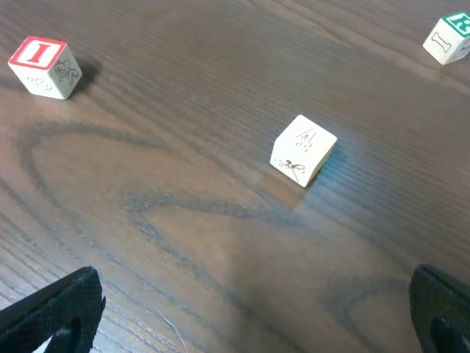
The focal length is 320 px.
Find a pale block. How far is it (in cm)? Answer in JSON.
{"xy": [43, 64], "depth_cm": 21.7}
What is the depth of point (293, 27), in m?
0.300
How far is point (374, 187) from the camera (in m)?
0.225
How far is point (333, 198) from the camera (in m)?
0.219
